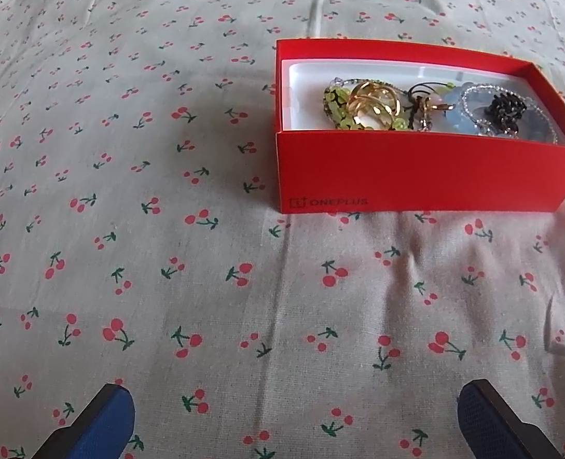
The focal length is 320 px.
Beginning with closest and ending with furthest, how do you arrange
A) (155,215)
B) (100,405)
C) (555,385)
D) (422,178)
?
(100,405) < (555,385) < (422,178) < (155,215)

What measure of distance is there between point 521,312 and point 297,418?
0.124 meters

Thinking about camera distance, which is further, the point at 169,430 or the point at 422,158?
the point at 422,158

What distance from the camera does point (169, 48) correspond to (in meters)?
0.315

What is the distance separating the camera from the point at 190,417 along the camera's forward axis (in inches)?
5.62

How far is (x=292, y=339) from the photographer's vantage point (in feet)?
0.537

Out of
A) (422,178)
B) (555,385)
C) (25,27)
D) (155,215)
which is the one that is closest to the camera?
(555,385)

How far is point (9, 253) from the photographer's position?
20.4 cm

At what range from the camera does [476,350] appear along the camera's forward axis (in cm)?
15.4

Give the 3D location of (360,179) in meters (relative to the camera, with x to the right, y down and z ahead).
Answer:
(0.039, -0.025, 0.186)

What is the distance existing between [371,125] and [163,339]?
0.152 meters

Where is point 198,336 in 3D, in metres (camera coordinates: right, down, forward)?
(-0.039, 0.049, 0.168)

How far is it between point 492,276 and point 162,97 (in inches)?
9.89

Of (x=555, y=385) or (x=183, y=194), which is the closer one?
(x=555, y=385)

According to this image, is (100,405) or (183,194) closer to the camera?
(100,405)

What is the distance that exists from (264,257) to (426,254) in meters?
0.085

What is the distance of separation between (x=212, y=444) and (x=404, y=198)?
153mm

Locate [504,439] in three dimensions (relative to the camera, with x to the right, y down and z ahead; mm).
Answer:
(52, 48, 69)

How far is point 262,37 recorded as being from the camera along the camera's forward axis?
1.009ft

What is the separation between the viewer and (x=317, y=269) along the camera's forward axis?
0.608 feet

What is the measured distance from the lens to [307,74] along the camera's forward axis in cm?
22.0

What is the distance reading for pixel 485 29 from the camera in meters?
0.325

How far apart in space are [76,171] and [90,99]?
8.6 cm
